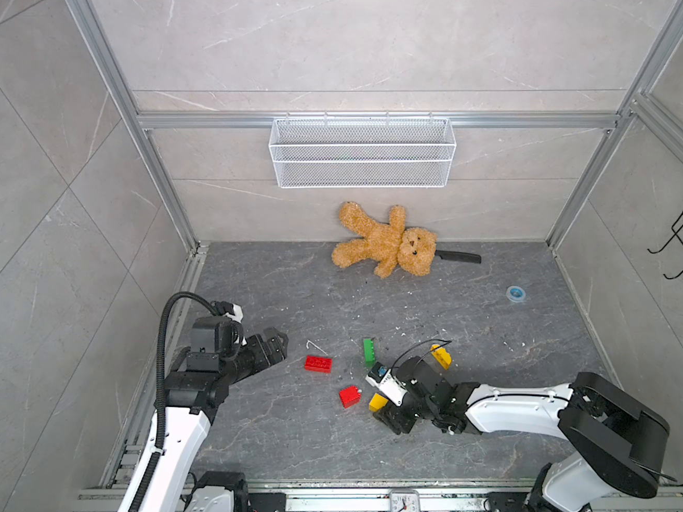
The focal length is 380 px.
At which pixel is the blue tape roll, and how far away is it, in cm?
(515, 294), 110.3 cm
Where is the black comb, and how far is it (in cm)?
(461, 257), 119.6 cm
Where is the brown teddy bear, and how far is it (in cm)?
(391, 244), 113.4 cm
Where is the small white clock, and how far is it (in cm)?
(405, 506), 74.7 cm
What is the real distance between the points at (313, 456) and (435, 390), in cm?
33.0
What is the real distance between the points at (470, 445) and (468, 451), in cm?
1.4
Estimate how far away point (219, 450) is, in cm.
83.5
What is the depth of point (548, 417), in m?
0.499
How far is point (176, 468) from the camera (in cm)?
45.8
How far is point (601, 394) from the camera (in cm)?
48.1
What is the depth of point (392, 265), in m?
1.140
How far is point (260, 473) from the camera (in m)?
0.807
